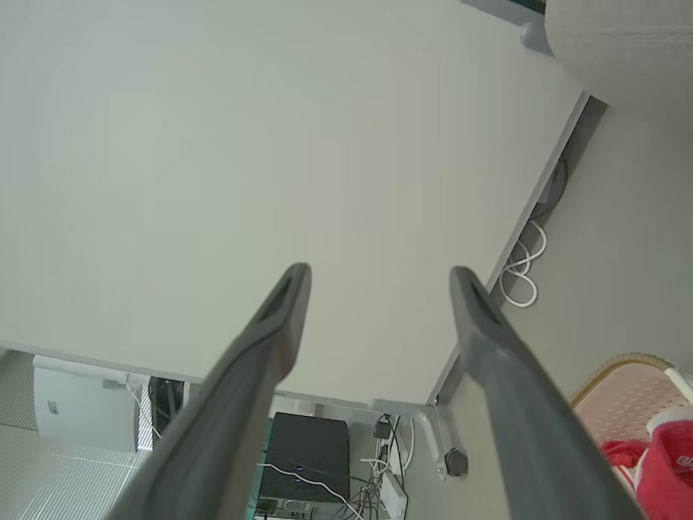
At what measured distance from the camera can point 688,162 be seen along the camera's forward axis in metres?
0.468

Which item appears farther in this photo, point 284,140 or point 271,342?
point 284,140

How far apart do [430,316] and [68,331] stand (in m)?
0.873

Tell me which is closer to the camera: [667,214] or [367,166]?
[667,214]

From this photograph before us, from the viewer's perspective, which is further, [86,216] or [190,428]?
[86,216]

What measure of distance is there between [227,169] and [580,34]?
0.604 m

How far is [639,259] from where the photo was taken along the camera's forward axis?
1.709ft

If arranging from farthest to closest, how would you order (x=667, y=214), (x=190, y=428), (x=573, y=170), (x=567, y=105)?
(x=573, y=170)
(x=567, y=105)
(x=667, y=214)
(x=190, y=428)

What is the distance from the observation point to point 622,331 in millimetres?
526

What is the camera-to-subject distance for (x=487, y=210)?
0.740 metres

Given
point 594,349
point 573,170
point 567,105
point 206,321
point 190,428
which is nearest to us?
point 190,428

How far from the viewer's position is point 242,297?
0.846 m

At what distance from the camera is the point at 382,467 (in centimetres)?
143.9

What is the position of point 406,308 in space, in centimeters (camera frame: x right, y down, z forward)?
(14.5, 11.8, 86.2)

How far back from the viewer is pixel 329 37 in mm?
596

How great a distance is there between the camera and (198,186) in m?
0.719

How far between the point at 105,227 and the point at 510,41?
2.829 feet

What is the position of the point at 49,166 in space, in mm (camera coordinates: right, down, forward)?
(-558, -176, 698)

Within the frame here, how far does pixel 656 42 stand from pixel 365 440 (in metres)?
1.989

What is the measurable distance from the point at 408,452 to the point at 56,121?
1360 mm

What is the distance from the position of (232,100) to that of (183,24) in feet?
0.430

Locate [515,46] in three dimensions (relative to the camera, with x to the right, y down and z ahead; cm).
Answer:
(30.1, -38.4, 59.4)

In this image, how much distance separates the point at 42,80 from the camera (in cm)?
62.5
